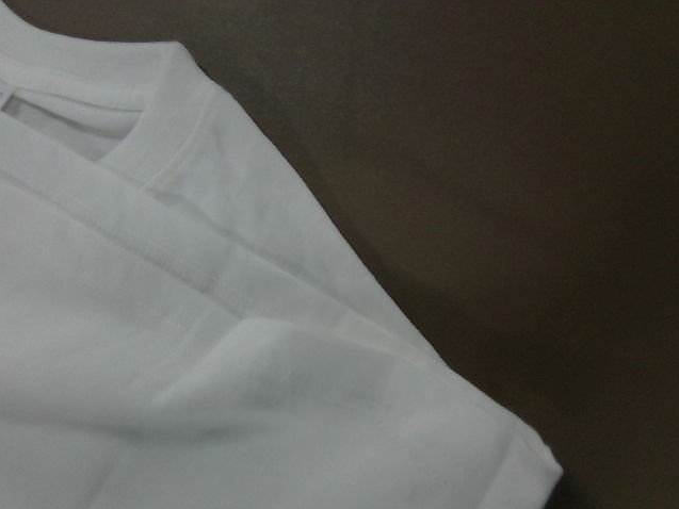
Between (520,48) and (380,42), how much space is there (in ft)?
0.17

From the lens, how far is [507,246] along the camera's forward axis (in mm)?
172

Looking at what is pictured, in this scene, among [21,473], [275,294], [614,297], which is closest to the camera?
[614,297]

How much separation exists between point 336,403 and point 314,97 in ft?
0.38

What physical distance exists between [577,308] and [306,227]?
9.9 centimetres

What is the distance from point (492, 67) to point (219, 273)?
0.13 meters

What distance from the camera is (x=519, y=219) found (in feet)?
0.56

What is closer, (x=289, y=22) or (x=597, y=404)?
(x=597, y=404)

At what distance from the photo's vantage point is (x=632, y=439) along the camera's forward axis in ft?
0.53

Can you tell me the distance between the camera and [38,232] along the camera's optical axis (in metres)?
0.21

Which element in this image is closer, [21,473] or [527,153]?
[527,153]

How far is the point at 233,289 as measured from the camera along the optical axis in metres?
0.19

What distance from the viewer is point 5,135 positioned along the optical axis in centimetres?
21.4

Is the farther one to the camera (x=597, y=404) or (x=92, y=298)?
(x=92, y=298)

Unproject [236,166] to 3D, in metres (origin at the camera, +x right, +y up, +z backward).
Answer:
(-0.040, 0.034, -0.191)

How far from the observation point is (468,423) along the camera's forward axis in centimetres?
16.7

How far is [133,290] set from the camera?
19.9 cm

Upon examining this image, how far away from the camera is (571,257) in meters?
0.17

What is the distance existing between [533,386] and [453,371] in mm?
27

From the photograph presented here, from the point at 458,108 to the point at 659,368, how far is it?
0.11 metres

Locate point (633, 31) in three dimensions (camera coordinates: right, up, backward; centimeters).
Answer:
(10.0, 7.6, -16.6)

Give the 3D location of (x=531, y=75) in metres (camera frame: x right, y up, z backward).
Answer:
(0.067, 0.063, -0.172)

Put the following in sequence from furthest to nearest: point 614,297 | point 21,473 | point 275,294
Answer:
point 21,473
point 275,294
point 614,297
